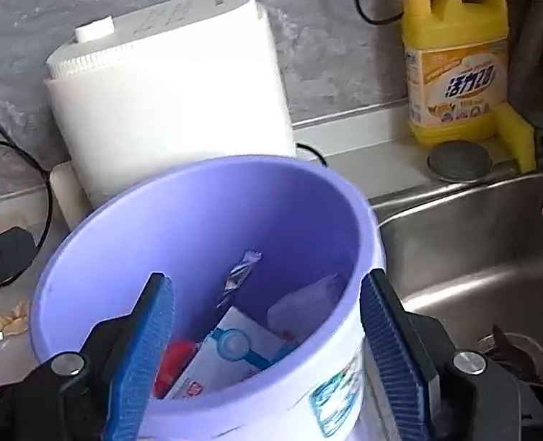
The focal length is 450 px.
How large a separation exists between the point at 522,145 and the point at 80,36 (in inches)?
19.66

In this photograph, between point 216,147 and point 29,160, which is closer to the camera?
point 216,147

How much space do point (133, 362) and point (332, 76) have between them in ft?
1.743

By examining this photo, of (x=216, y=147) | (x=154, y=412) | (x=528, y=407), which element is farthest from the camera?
(x=216, y=147)

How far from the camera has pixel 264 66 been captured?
333mm

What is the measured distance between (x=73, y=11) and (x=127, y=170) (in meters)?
0.274

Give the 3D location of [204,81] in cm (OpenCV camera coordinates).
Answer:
(-4.9, -10.2, 31.2)

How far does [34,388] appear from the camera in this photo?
69 millimetres

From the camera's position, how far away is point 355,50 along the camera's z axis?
538 mm

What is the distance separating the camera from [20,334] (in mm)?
429

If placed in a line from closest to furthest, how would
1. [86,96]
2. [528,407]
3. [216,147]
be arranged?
[528,407] → [86,96] → [216,147]

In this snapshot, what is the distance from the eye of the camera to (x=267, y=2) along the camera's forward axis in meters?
0.489

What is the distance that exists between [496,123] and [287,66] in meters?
0.289

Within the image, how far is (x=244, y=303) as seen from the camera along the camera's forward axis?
352 millimetres

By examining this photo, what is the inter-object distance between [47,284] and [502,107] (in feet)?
1.781

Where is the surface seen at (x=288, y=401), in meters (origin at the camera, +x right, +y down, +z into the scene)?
(0.007, 0.072, 0.166)

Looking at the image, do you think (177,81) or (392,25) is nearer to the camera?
(177,81)

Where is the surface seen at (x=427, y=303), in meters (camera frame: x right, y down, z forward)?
(0.203, 0.113, 0.551)

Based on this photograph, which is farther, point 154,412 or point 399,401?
point 154,412

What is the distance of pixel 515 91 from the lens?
1.729ft

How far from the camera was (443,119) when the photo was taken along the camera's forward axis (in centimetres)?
52.3

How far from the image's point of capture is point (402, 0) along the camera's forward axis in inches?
19.43

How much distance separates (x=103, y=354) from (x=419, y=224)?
0.468 metres
